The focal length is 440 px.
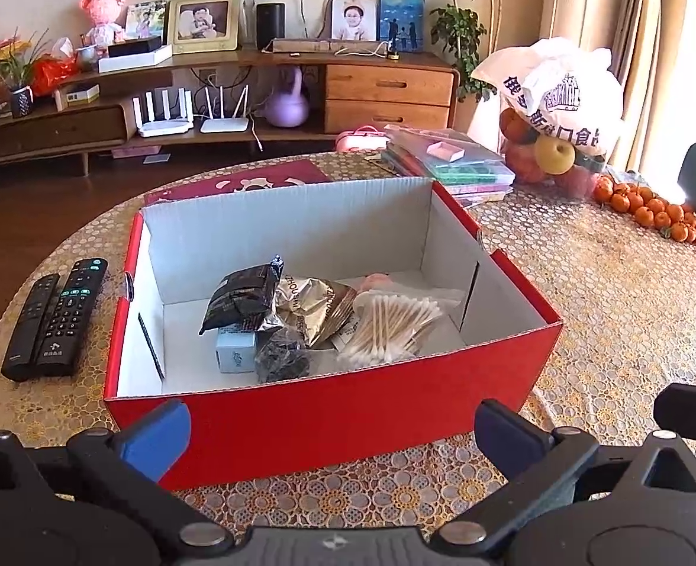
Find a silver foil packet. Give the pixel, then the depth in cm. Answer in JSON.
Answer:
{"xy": [311, 305], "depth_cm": 37.4}

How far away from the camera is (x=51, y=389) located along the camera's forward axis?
0.32 m

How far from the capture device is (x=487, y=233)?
0.56 meters

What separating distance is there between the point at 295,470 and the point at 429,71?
1638 millimetres

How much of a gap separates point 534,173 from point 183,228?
0.55m

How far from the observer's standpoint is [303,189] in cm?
38.7

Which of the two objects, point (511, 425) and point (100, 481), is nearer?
point (100, 481)

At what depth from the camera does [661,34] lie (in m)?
1.21

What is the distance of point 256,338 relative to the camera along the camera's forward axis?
345mm

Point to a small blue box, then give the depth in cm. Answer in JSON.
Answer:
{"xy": [235, 350], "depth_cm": 33.5}

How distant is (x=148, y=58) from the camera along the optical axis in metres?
1.49

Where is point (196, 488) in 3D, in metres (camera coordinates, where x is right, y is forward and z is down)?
(-0.104, 0.269, 0.141)

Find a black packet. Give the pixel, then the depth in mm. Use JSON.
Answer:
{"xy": [243, 296], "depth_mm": 330}

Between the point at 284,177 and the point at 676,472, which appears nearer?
the point at 676,472

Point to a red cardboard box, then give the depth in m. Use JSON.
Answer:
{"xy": [338, 430], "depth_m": 0.258}

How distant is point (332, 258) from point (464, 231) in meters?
0.14

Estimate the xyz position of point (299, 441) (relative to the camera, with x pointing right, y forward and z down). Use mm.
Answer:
(-29, 257, 96)

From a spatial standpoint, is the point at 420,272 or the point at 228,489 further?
the point at 420,272

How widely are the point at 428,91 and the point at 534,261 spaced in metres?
1.33

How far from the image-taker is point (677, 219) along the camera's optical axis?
0.60m

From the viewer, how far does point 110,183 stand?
1.72m
